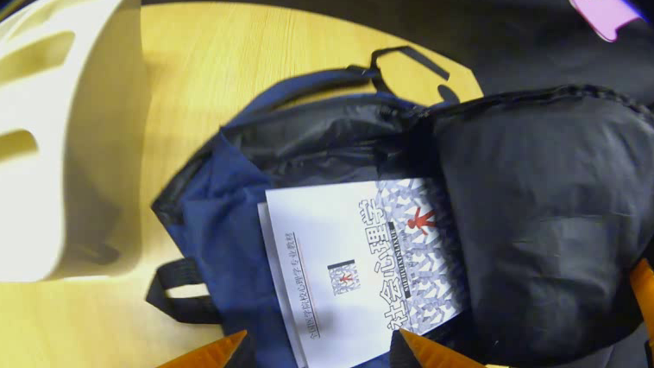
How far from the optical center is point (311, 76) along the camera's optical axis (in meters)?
0.301

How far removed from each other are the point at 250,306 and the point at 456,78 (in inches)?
22.36

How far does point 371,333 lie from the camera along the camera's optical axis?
0.196 meters

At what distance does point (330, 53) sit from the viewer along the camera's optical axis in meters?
0.361

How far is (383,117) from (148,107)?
234 mm

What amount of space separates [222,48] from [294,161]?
0.218 metres

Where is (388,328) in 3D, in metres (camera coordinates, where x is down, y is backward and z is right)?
(0.141, -0.203, 0.055)

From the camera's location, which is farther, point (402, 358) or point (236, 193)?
point (236, 193)

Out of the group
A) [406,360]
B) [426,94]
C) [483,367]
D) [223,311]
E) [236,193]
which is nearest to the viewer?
[483,367]

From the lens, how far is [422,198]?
261 millimetres

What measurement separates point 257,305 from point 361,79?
11.85 inches

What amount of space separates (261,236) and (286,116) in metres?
0.110

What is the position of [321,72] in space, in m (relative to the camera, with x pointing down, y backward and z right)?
(-0.155, -0.310, -0.006)

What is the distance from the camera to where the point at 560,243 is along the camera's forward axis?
0.464 ft

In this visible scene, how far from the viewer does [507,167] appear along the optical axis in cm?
17.5

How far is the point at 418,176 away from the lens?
0.272 meters

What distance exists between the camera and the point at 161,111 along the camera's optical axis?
238 millimetres

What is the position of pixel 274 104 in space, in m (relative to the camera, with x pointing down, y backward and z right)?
(-0.091, -0.259, -0.051)

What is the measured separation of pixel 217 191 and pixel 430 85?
0.394 meters

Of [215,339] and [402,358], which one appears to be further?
[215,339]

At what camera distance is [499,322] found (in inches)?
7.06

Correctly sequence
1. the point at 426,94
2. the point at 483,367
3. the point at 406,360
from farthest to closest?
the point at 426,94 → the point at 406,360 → the point at 483,367

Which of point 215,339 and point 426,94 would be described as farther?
point 426,94
